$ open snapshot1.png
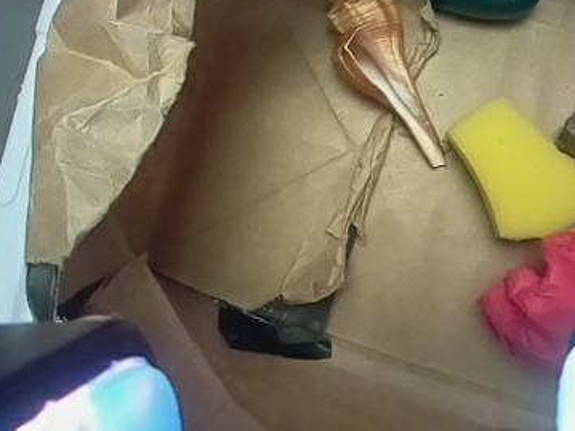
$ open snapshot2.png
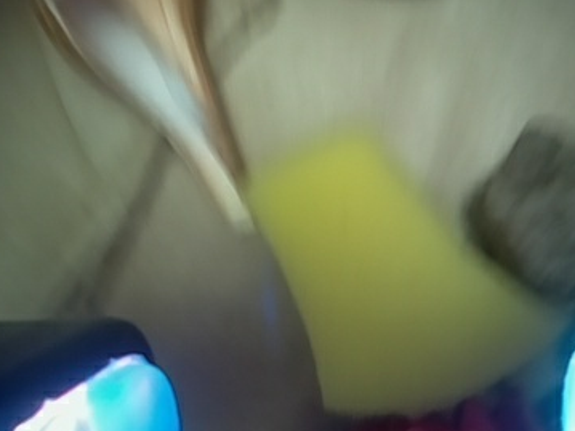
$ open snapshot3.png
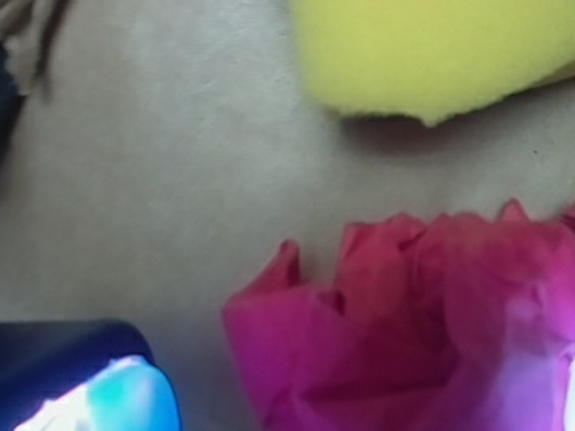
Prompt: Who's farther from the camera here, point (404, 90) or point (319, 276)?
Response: Point (319, 276)

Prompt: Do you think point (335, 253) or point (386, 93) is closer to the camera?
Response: Point (386, 93)

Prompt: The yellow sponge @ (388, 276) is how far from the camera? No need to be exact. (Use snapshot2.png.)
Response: 9cm

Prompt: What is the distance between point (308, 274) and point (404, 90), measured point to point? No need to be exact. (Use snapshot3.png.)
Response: 4cm

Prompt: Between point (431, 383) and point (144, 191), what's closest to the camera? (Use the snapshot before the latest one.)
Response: Point (431, 383)

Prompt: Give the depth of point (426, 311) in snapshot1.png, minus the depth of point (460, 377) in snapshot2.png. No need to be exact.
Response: 13cm

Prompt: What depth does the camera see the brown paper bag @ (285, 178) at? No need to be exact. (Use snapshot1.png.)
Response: 23cm

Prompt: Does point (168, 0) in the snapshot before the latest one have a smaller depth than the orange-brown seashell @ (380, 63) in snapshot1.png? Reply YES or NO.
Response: YES

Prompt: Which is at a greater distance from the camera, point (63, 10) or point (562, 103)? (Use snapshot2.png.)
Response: Point (562, 103)

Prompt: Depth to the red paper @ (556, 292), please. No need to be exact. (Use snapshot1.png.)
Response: 16cm

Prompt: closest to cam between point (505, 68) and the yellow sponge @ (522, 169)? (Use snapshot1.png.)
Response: The yellow sponge @ (522, 169)

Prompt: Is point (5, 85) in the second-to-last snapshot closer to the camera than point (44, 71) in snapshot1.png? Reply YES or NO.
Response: YES

